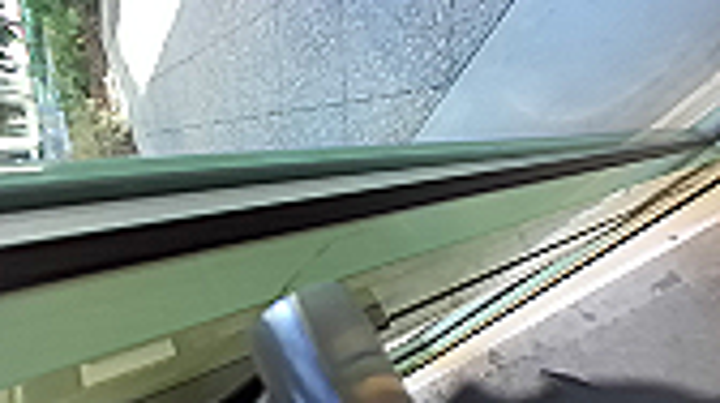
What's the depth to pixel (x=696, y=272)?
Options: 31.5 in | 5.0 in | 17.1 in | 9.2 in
31.5 in

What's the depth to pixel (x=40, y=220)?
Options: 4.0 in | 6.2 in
6.2 in

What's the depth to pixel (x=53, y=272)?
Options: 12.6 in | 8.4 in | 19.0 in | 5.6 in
5.6 in

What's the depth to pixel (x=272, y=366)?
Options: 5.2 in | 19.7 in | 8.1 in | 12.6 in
5.2 in

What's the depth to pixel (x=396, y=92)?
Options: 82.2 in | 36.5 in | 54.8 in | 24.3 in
54.8 in

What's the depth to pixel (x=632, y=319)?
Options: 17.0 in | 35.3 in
35.3 in

